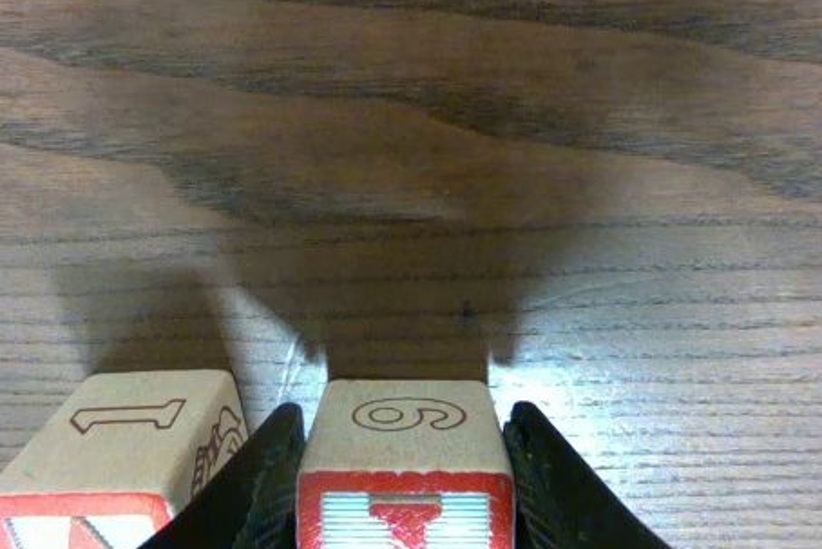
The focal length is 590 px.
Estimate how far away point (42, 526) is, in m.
0.085
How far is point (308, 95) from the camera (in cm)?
9.0
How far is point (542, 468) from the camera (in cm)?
7.4
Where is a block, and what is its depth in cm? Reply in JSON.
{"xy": [404, 471], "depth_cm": 7.7}
